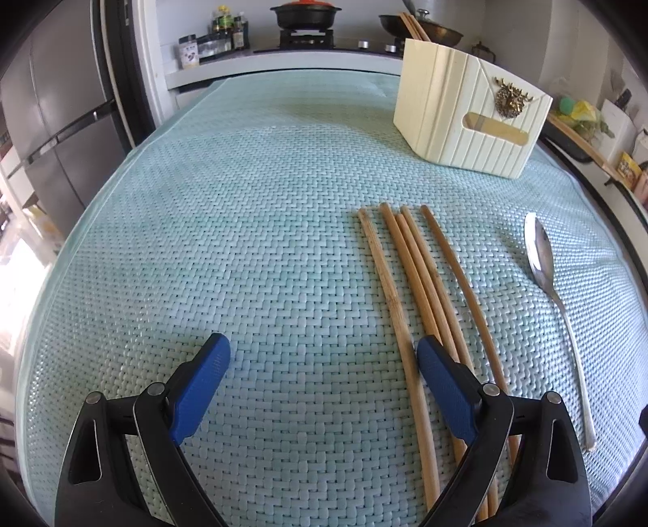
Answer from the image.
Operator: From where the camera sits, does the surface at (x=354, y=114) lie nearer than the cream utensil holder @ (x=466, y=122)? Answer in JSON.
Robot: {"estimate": false}
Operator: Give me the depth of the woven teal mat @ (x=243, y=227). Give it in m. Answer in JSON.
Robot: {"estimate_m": 0.163}
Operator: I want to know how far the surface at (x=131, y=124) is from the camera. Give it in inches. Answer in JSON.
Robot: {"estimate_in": 19.1}
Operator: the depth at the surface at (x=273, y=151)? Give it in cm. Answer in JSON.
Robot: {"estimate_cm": 22.8}
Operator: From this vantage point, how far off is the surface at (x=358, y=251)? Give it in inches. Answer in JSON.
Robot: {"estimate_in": 6.0}
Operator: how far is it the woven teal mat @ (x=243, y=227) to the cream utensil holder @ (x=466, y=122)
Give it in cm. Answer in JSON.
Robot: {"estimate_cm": 22.1}
